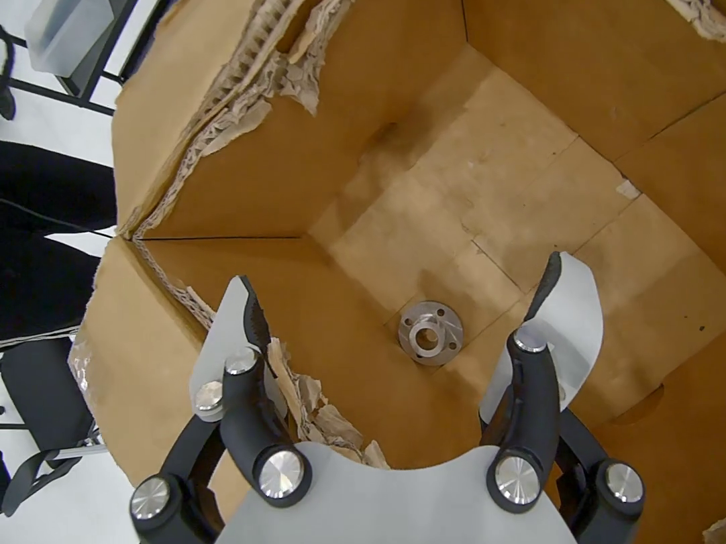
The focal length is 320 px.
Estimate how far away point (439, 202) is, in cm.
28.0
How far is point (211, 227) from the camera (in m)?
0.212
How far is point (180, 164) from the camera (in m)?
0.167
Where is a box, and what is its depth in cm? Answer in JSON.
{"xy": [338, 182], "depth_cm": 28.7}
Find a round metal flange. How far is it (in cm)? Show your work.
Position in the image: (431, 327)
Edge pixels: (398, 333), (463, 333)
Span in the image = 463 - 398 = 65 px
Physical span: about 5.7 cm
Distance = focal length * physical span / span in the image = 320 * 5.7 / 65 = 28.1 cm
